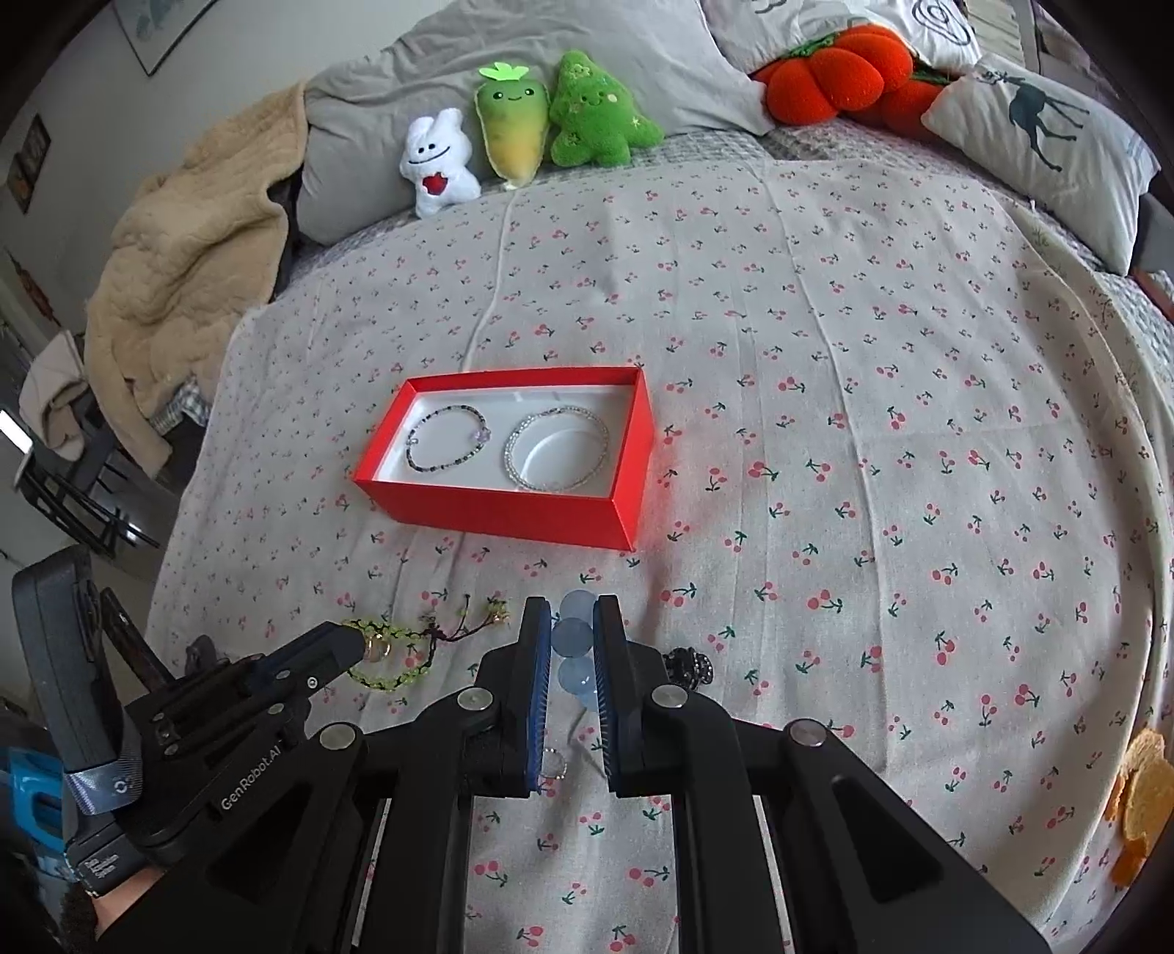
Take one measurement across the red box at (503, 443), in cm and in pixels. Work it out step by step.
Actual span: about 10.8 cm
Edges: (494, 534), (512, 370)
Span in pixels = sqrt((512 - 494)^2 + (534 - 370)^2) = 165 px
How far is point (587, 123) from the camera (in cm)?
47.8
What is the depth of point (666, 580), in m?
0.24
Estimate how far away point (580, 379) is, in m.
0.28
